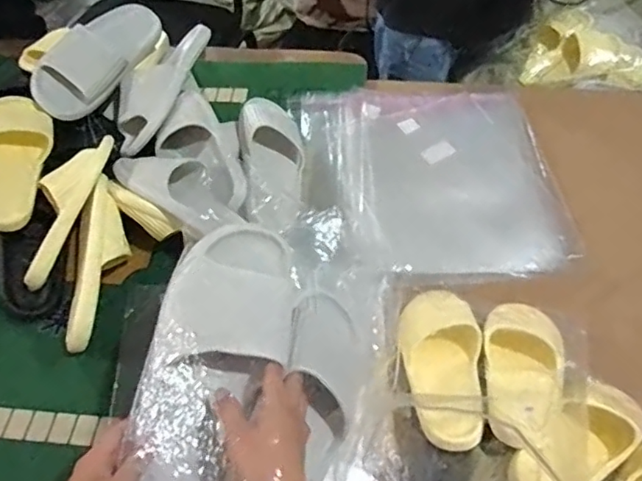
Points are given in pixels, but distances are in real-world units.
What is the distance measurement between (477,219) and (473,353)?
0.240 m

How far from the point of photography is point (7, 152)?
0.811 meters

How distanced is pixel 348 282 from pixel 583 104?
2.029ft

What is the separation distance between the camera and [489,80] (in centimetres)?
110.5

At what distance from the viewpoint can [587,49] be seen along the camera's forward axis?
1143mm

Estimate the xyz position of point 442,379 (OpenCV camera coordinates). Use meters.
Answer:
(0.156, 0.179, 0.716)

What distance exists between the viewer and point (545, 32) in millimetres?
1211

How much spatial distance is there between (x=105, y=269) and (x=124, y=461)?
43.0cm

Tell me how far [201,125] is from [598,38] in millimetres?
852

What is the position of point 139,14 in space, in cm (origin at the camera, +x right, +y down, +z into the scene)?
(-31.8, -39.6, 97.3)

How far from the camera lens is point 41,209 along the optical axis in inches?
32.50

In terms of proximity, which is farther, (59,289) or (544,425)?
(59,289)

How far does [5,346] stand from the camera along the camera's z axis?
79.5cm

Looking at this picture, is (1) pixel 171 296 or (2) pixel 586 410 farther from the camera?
(2) pixel 586 410

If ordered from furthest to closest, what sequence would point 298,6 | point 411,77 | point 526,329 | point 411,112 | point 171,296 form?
1. point 298,6
2. point 411,77
3. point 411,112
4. point 526,329
5. point 171,296

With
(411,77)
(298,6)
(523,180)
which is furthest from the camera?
(298,6)

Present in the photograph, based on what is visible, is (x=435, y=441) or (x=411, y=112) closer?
(x=435, y=441)

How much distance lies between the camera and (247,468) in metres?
0.444

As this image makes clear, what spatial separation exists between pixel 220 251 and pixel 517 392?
15.27 inches

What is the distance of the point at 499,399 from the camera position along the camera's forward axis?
2.165 feet

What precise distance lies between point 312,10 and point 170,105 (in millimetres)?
737

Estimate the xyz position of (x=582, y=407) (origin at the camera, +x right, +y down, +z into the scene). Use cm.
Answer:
(29.6, 18.8, 62.8)

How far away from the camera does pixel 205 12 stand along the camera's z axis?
1.639 m
